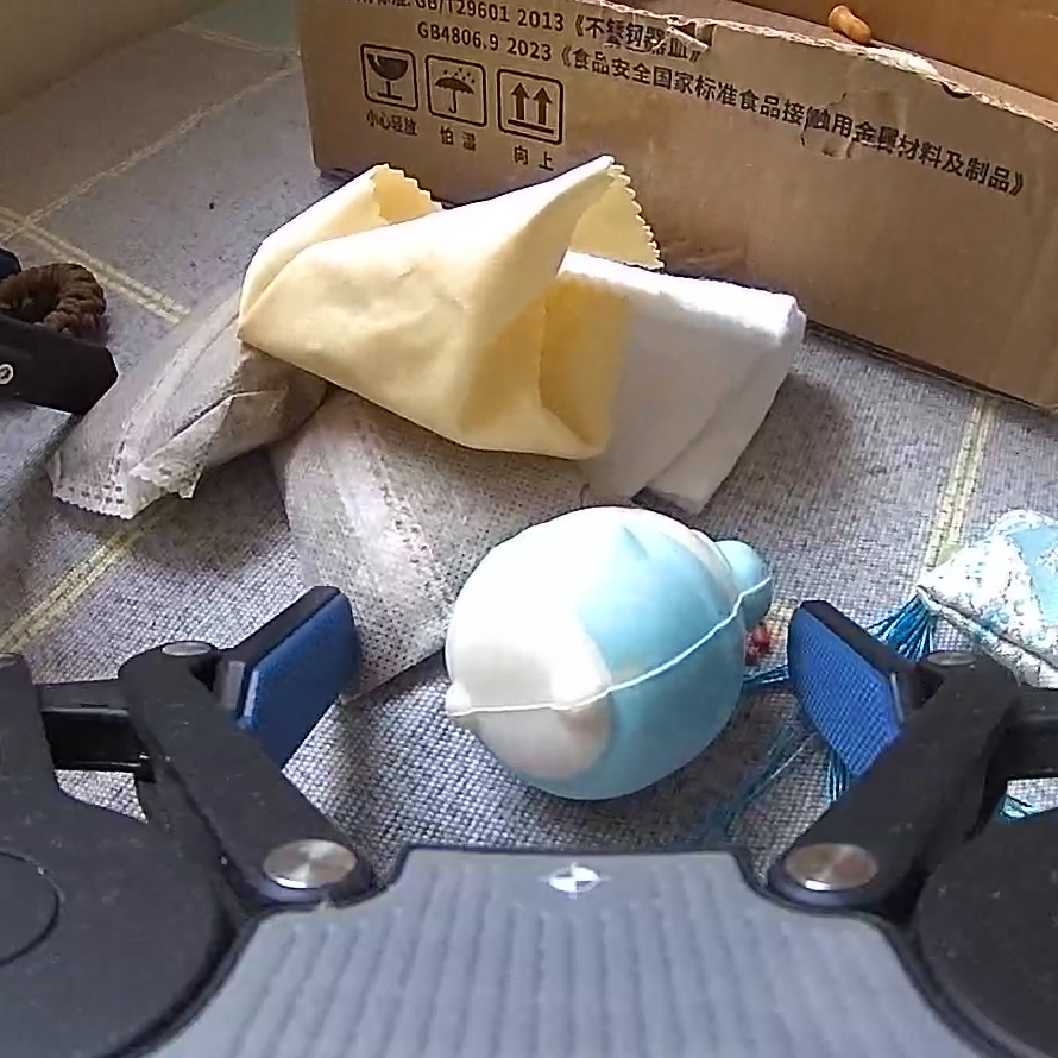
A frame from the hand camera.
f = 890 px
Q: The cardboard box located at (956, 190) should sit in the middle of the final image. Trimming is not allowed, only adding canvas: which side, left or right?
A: right
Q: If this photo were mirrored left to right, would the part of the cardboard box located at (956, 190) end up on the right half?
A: no
